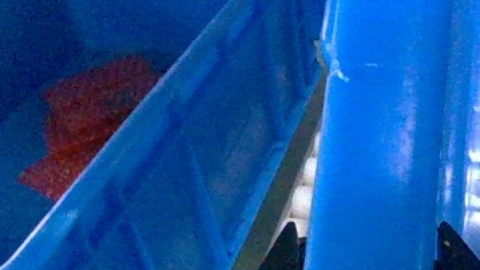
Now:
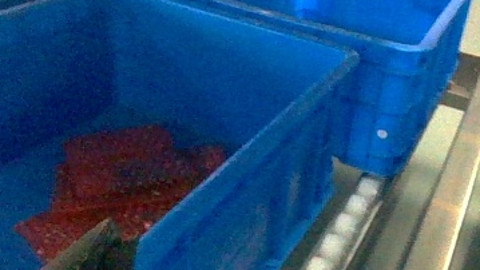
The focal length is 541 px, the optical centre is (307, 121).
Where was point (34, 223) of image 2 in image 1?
[34, 170]
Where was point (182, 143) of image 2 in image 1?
[161, 66]
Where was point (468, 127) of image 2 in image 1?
out of view
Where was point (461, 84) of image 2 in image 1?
out of view
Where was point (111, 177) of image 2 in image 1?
[98, 109]
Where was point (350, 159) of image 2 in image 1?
hidden
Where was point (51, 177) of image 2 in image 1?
[40, 127]
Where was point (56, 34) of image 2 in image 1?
out of view
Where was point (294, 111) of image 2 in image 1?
out of view
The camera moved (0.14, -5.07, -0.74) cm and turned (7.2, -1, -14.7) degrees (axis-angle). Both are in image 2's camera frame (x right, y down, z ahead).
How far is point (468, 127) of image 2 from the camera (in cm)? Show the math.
Match in image 1: out of view, so can't triangulate
Estimated depth ≈ 73.9 cm
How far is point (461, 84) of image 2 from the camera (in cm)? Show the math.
Match in image 1: out of view, so can't triangulate
Estimated depth ≈ 95.6 cm
